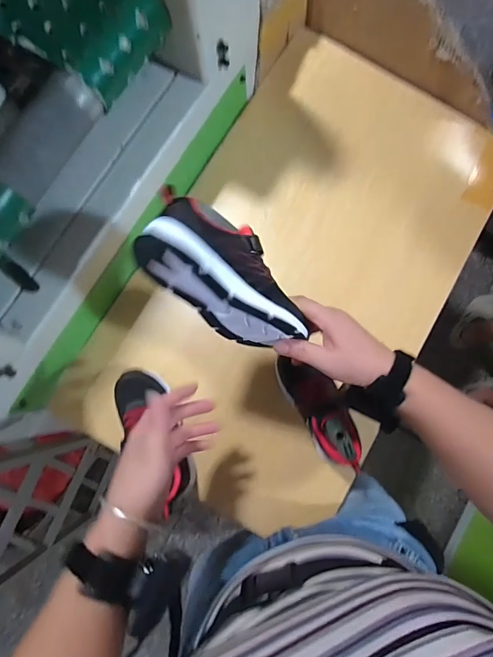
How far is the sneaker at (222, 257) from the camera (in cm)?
41.1
